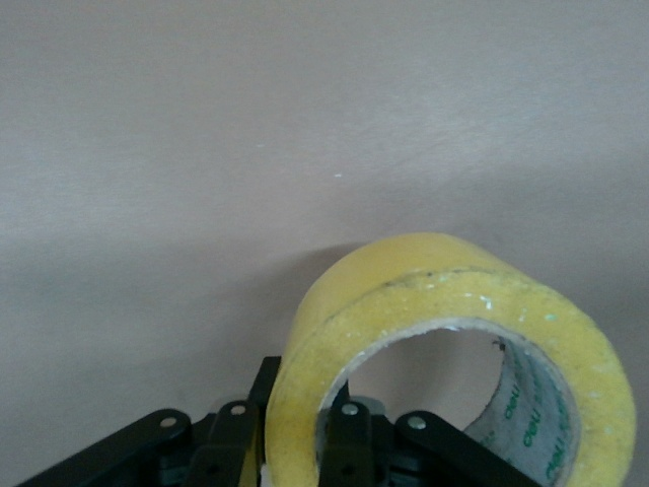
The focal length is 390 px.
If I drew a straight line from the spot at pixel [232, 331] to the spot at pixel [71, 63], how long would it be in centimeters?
About 14.4 cm apart.
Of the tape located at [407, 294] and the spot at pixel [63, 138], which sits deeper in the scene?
That's the spot at pixel [63, 138].
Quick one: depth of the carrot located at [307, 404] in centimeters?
I can't find the carrot in this picture.
